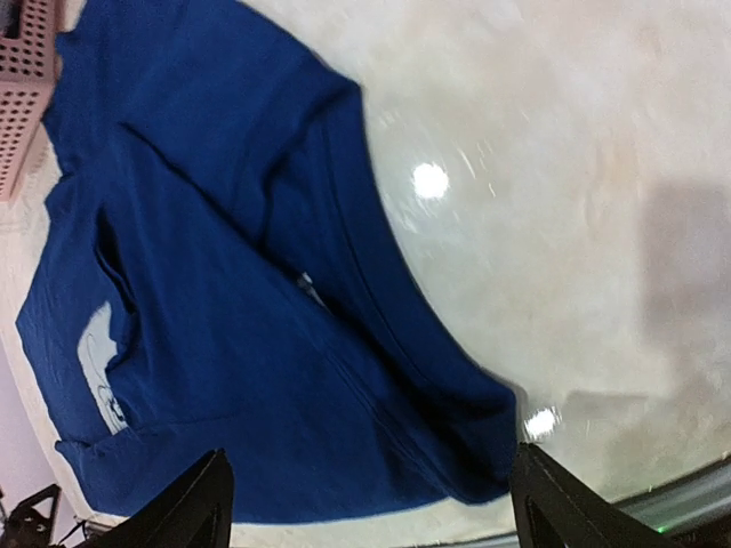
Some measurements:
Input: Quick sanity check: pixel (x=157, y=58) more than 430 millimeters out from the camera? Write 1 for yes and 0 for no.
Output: 0
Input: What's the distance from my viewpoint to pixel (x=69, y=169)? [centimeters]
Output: roughly 26.3 centimeters
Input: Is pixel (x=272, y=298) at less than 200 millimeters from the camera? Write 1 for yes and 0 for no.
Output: 1
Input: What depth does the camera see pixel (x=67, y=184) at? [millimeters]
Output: roughly 262 millimeters
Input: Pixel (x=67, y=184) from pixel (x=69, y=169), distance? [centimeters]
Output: roughly 1.4 centimeters
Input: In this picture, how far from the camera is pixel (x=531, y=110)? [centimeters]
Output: roughly 11.6 centimeters
